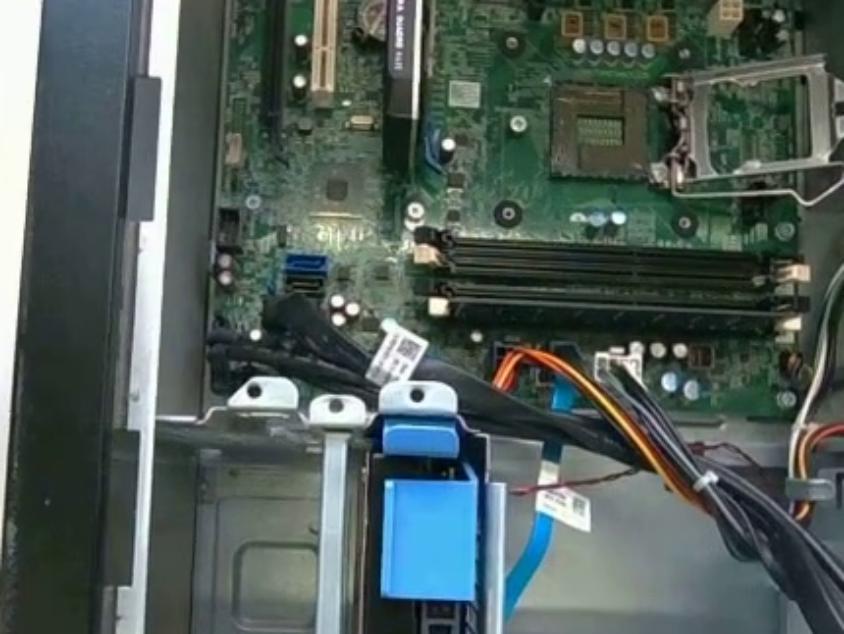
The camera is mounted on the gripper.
If the gripper fingers can only open to 0.7 in, is the processor chip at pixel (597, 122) too wide to fit between them? Reply YES or NO.
YES
Move the processor chip, not the camera: which way, horizontally, gets it centred in the image?
Left
